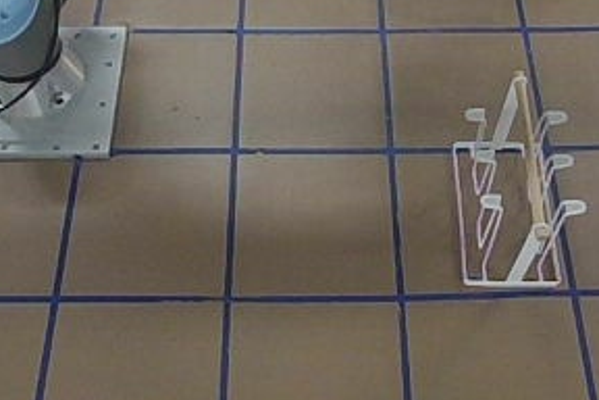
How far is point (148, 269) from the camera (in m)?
1.086
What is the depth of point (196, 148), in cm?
118.5
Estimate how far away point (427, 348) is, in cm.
102.6
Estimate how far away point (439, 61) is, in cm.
126.7
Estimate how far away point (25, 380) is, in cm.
100.6
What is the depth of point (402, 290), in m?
1.067
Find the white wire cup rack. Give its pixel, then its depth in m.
(510, 219), 1.116 m
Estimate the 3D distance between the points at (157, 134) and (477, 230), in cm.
50.9
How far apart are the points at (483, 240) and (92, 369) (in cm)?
56.3
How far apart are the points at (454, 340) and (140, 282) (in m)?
0.441
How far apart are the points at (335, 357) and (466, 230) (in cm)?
26.8
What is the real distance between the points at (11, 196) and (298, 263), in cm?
44.3
